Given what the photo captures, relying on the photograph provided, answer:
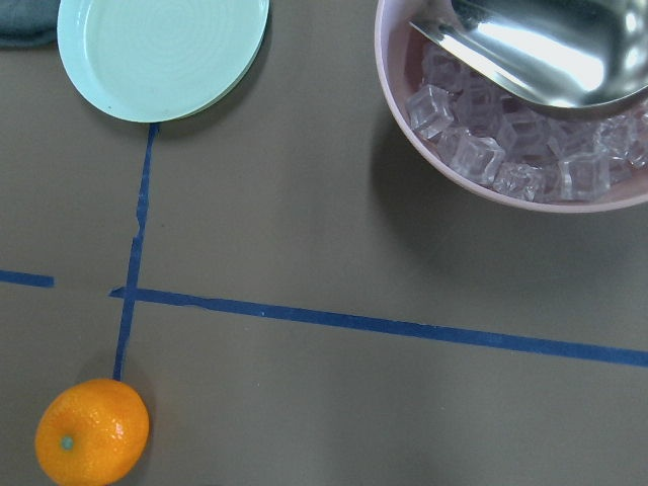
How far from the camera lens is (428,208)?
13.47 inches

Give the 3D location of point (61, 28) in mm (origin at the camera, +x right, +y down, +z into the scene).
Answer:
(-224, -180, 396)

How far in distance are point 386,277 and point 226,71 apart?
8.20 inches

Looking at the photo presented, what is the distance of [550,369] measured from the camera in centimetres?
31.8

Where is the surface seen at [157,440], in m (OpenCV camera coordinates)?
(-0.131, 0.156, 0.366)

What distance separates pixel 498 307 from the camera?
32.7 centimetres

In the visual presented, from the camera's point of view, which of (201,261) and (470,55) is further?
(201,261)

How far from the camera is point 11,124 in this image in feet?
1.372

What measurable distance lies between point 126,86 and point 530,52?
1.023ft

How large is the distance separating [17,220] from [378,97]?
32.6 cm

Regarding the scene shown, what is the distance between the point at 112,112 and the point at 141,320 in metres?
0.171

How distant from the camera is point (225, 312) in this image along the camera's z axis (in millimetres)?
365

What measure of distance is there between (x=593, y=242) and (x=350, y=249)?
6.59 inches

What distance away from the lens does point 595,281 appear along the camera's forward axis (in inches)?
12.49

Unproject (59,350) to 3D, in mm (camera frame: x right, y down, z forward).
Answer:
(-222, 91, 389)

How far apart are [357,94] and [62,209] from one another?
0.267 m

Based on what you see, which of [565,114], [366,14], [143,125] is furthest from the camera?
[143,125]

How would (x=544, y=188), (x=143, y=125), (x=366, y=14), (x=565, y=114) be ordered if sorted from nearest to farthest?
(x=565, y=114) → (x=544, y=188) → (x=366, y=14) → (x=143, y=125)

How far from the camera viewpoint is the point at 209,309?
1.205 ft

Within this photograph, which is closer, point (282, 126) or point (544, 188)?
point (544, 188)

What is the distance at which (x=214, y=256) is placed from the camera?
370mm

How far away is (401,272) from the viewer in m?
0.342

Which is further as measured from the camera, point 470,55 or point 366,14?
point 366,14
